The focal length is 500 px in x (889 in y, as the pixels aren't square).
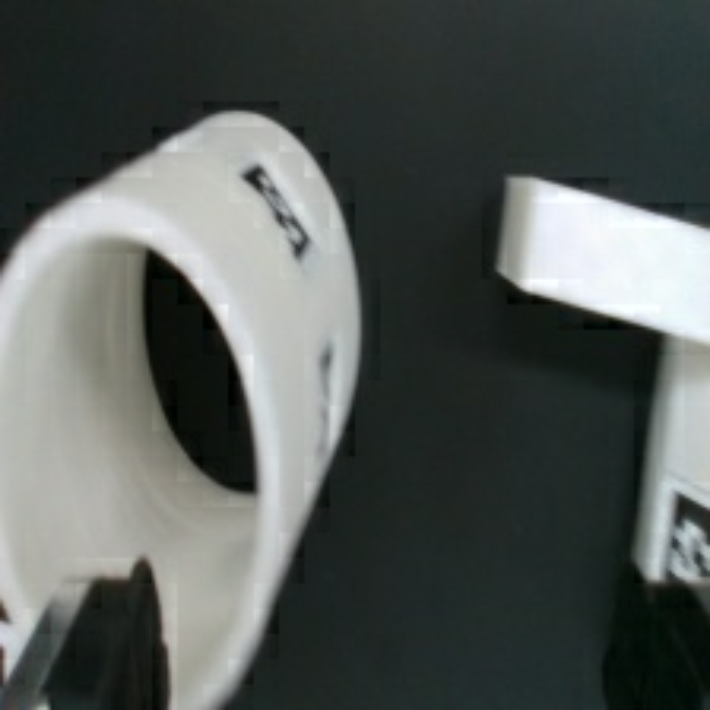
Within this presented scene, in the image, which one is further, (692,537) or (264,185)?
(692,537)

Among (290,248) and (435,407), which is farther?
(435,407)

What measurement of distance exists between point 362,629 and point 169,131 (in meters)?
0.135

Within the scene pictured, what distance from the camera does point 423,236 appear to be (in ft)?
0.628

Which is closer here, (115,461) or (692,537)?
(115,461)

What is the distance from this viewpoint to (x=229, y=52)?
0.186 m

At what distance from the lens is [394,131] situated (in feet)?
0.616

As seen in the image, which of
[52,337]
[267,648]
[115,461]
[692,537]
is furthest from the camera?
[267,648]

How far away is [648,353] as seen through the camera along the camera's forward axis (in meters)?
0.194

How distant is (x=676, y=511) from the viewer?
0.613 ft

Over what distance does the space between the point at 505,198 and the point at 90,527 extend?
150 millimetres

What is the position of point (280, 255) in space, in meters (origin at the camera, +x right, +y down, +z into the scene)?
(-0.020, -0.013, 0.124)

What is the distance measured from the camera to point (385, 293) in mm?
194

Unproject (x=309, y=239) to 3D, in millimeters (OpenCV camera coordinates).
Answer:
(-15, -18, 148)

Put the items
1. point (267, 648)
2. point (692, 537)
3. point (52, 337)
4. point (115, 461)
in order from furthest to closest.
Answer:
point (267, 648) → point (692, 537) → point (115, 461) → point (52, 337)

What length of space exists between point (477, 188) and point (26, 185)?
172 millimetres

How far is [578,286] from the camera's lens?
0.162 metres

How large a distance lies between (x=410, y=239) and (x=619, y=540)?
0.356 ft

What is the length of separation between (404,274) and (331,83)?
4.9 centimetres

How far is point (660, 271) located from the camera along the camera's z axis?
16.1 centimetres

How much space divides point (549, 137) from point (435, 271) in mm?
50

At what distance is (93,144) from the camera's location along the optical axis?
0.190m

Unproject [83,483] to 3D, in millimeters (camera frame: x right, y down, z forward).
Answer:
(-74, 20, 134)
